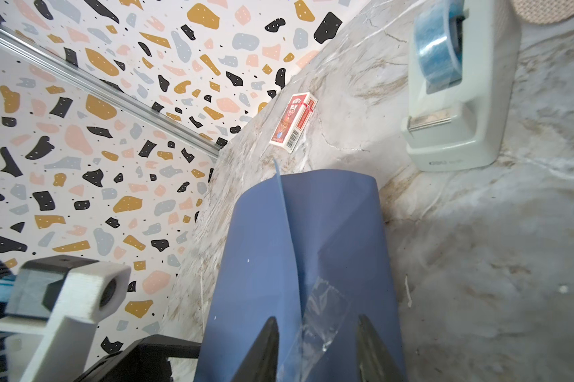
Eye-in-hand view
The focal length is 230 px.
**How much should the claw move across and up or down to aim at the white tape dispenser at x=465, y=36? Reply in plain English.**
The lateral and vertical move bringing the gripper in line with the white tape dispenser is 3.7 inches to the right and 4.3 inches up.

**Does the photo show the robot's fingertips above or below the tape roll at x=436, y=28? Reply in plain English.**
In the photo, the robot's fingertips are below the tape roll at x=436, y=28.

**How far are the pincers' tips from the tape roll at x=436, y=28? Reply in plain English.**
The separation between the fingertips and the tape roll measures 6.7 inches.

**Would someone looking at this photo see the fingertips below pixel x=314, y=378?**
No.

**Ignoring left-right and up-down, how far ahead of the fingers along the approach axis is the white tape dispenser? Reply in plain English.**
To be level with the white tape dispenser, the gripper must still advance 4.0 inches.

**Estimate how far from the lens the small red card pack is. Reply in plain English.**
In camera coordinates, the small red card pack has a depth of 13.5 inches.

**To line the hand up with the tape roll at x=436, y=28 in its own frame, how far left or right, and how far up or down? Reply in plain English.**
To center the tape roll at x=436, y=28 on the tool axis, the gripper moves 3.0 inches to the right and 4.4 inches up.

